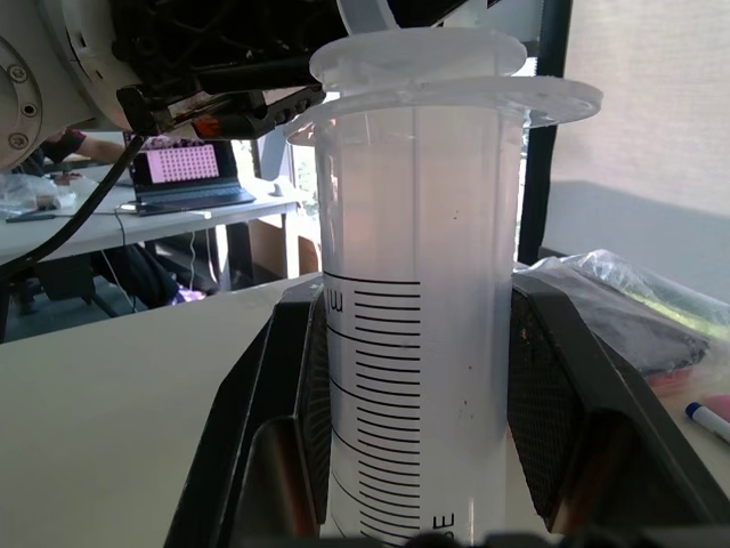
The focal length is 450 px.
Q1. In this picture, how far from the camera is the surface at <370, 388>?
(a) 161 mm
(b) 40 mm
(c) 20 mm
(d) 80 mm
A1. (d)

Q2. From where this photo was taken, how far away is the surface at <394, 24>?
(a) 44 mm
(b) 230 mm
(c) 76 mm
(d) 133 mm
A2. (c)

Q3. Of the two, the surface at <589, 267> and the surface at <367, 150>, which is closest to the camera?
(a) the surface at <589, 267>
(b) the surface at <367, 150>
A3. (b)

Q4. Estimate, in the real 3D scene, the distance from the surface at <367, 150> to the surface at <497, 299>.
(a) 34 mm
(b) 56 mm
A4. (a)

Q5. Distance of the surface at <353, 188> from the lens?
(a) 75 mm
(b) 150 mm
(c) 19 mm
(d) 38 mm
A5. (a)

Q6. What is the depth value of the surface at <497, 299>?
(a) 294 mm
(b) 151 mm
(c) 573 mm
(d) 78 mm
A6. (d)

